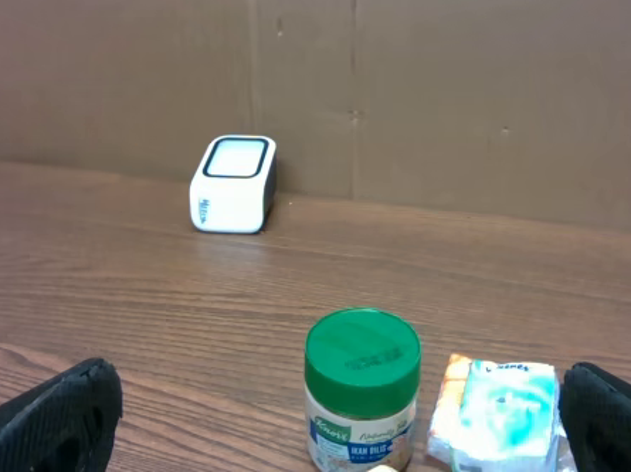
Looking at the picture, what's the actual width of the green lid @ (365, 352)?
6.2cm
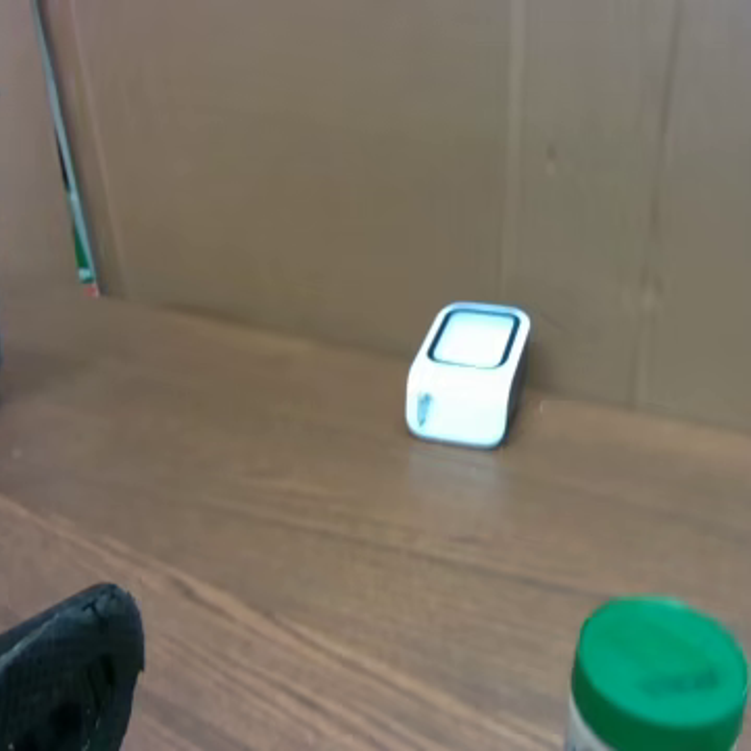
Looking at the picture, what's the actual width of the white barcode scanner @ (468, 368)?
9.3cm
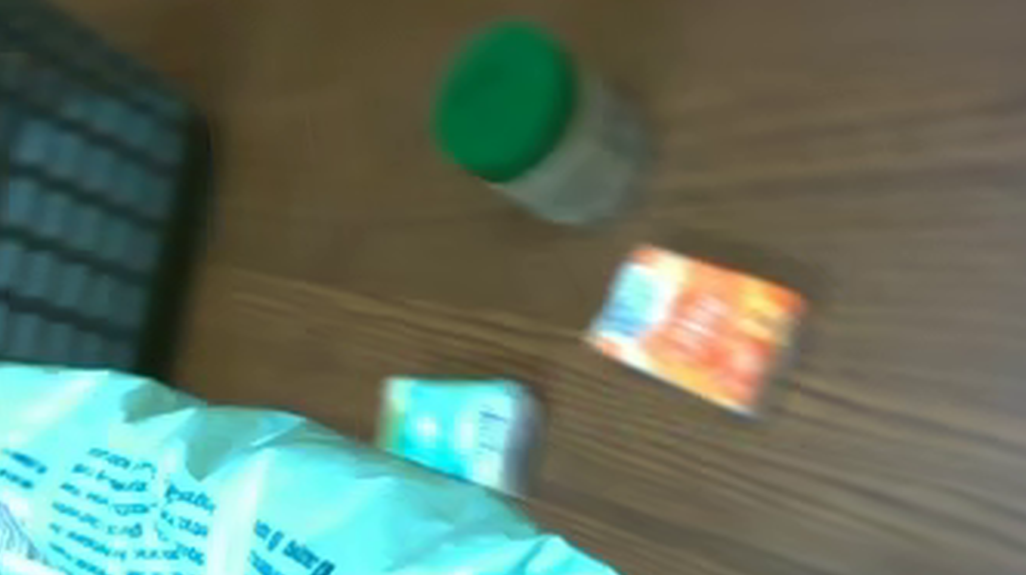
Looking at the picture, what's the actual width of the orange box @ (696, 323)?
5.0cm
